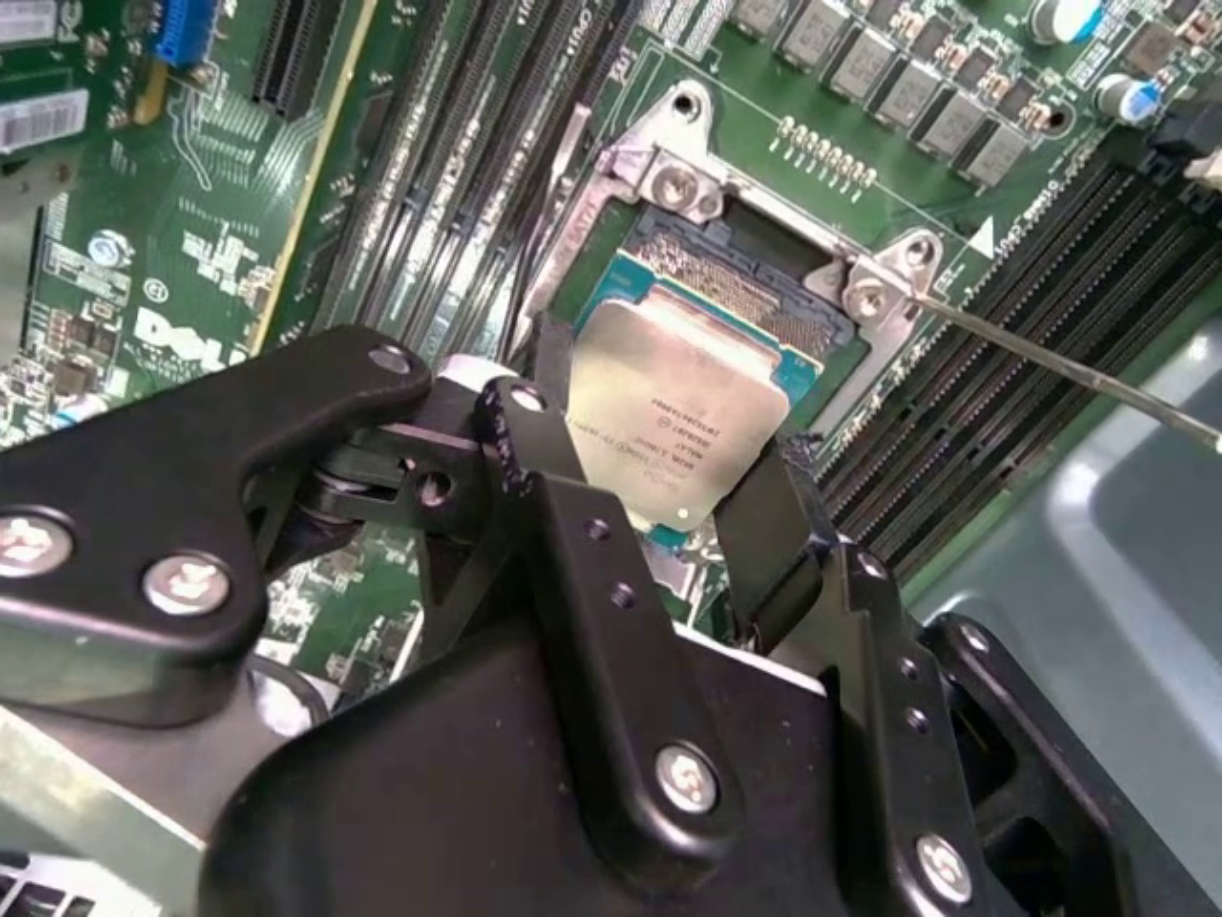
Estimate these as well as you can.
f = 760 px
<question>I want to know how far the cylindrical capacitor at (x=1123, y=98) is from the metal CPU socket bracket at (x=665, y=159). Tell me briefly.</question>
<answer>Somewhere around 8 centimetres.</answer>
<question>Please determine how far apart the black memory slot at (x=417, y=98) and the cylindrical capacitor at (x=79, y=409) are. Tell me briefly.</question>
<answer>The distance is about 11 centimetres.</answer>
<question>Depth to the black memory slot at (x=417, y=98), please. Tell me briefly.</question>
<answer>Around 14 centimetres.</answer>
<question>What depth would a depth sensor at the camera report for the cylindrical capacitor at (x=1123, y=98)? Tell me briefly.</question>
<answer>The cylindrical capacitor at (x=1123, y=98) sits about 13 centimetres away.</answer>
